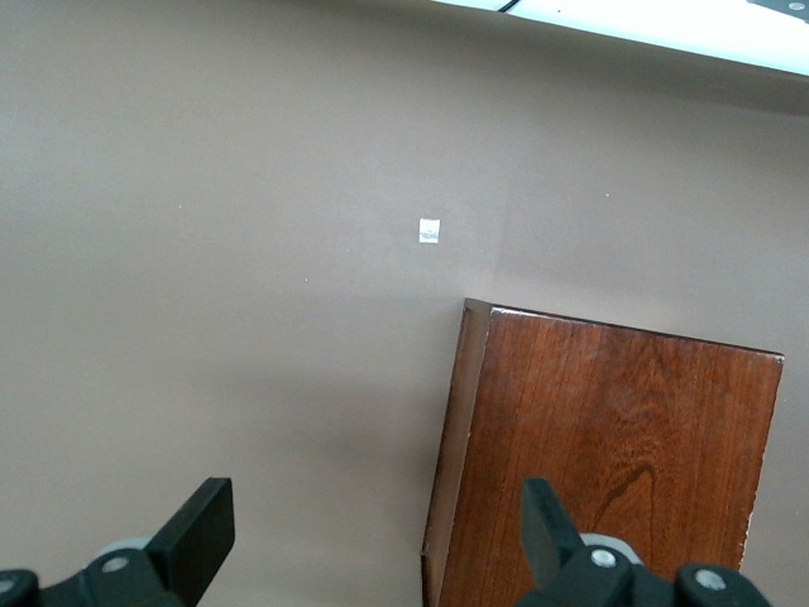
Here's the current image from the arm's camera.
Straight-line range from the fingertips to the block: 0.333 metres.
